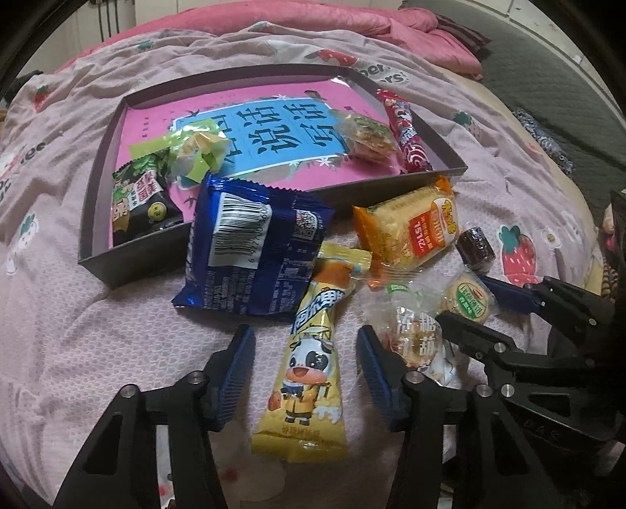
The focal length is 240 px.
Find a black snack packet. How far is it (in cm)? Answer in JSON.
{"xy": [142, 207], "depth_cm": 11.4}
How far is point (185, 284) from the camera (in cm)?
12.0
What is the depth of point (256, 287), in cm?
10.6
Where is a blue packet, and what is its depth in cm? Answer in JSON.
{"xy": [255, 237], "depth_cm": 9.5}
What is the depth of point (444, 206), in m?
0.148
